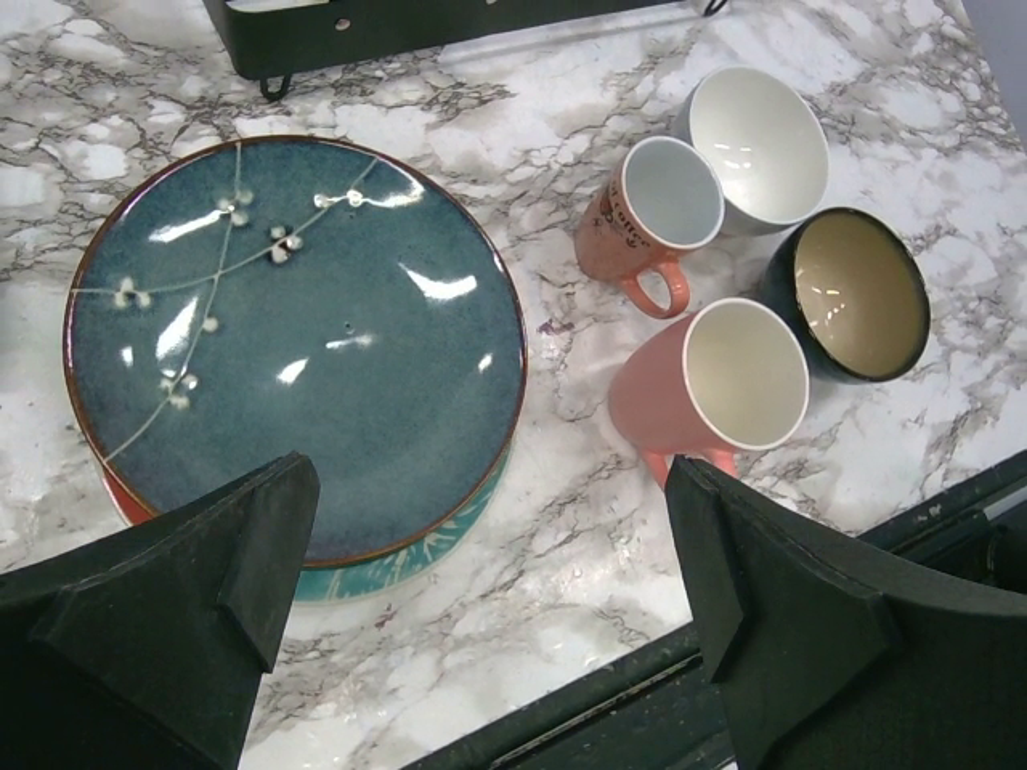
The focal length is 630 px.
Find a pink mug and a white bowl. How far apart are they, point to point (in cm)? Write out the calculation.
Pink mug: pixel (714, 389), depth ≈ 39.8 cm
White bowl: pixel (761, 137), depth ≈ 46.3 cm
Gap in the image plane ≈ 19.6 cm
Depth gap = 46.3 − 39.8 = 6.5 cm
Distance = √(gap in the image plane² + depth gap²) = √(19.6² + 6.5²) = 20.6 cm
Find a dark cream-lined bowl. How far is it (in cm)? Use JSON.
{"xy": [843, 279], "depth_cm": 46.3}
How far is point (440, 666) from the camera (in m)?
0.346
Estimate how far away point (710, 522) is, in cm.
12.4
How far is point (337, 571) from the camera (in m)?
0.313
